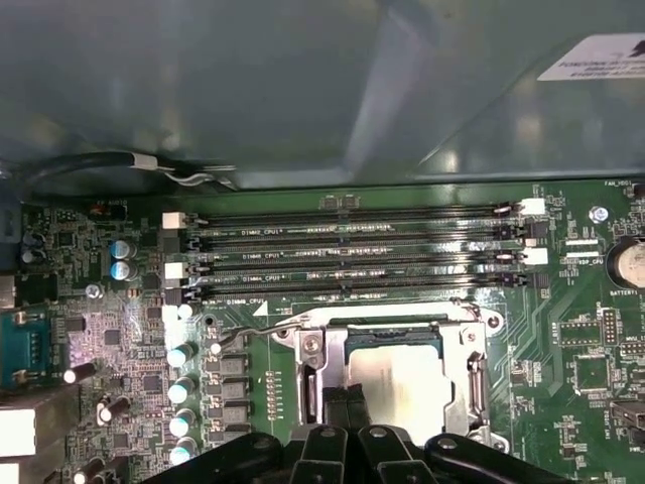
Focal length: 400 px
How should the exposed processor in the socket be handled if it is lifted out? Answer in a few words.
Gently, by its edges
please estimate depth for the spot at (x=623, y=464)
As far as I can tell, the spot at (x=623, y=464) is 7.1 inches from the camera.
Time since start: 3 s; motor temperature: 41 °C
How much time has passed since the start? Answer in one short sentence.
3 s have passed since the start.
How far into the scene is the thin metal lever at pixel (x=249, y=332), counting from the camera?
The camera's distance to the thin metal lever at pixel (x=249, y=332) comes out to 6.9 inches.
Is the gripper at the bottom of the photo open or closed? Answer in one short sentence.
The gripper looks closed, with its tips together.
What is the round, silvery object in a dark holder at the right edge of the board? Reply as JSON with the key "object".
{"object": "coin cell battery"}
